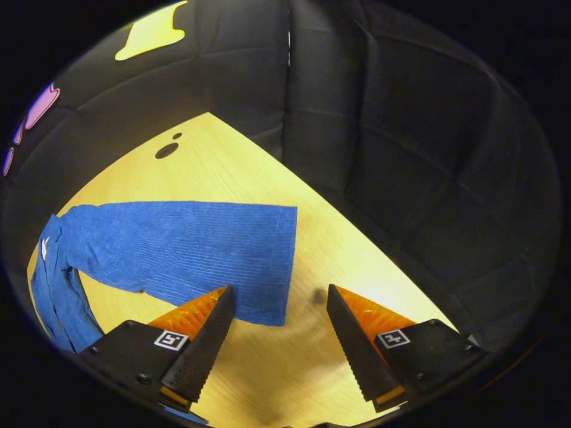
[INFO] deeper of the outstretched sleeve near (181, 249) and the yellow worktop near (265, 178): yellow worktop
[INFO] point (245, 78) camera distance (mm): 398
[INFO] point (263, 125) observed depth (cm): 58.9
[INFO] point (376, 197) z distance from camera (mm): 557
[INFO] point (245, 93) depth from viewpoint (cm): 44.1
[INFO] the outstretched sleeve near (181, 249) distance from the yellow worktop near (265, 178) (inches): 5.7
